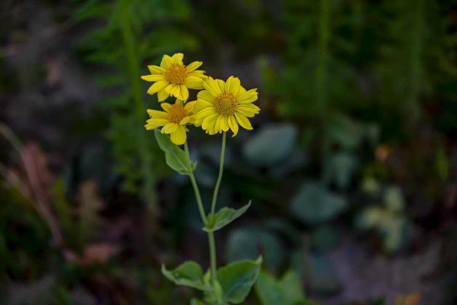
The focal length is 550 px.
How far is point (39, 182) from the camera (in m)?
0.695
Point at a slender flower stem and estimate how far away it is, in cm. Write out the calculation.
Location: (195, 185)
Edge pixels: (184, 142), (205, 225)
Size in pixels = √((205 - 184)² + (225 - 142)²) = 86 px
Actual size ≈ 6.4 cm
Distance from the camera = focal length · actual size / size in pixels = 550 · 6.4 / 86 = 40.9 cm
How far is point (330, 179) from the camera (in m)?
0.713
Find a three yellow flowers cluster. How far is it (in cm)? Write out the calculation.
Location: (207, 104)
Edge pixels: (141, 77), (258, 112)
Size in pixels = √((258 - 141)² + (112 - 77)²) = 122 px
Actual size ≈ 8.6 cm
Distance from the camera = focal length · actual size / size in pixels = 550 · 8.6 / 122 = 38.8 cm
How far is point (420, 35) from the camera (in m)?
0.714
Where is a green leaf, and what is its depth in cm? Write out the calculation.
Location: (317, 204)
Edge pixels: (290, 203), (347, 205)
Size in pixels = √((347 - 290)² + (205 - 203)²) = 57 px
Actual size ≈ 6.9 cm
Distance from the camera = focal length · actual size / size in pixels = 550 · 6.9 / 57 = 66.6 cm
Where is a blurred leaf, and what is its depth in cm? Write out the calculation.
Location: (254, 246)
Edge pixels: (227, 241), (283, 252)
Size in pixels = √((283 - 227)² + (252 - 241)²) = 57 px
Actual size ≈ 6.7 cm
Distance from the camera = focal length · actual size / size in pixels = 550 · 6.7 / 57 = 64.6 cm
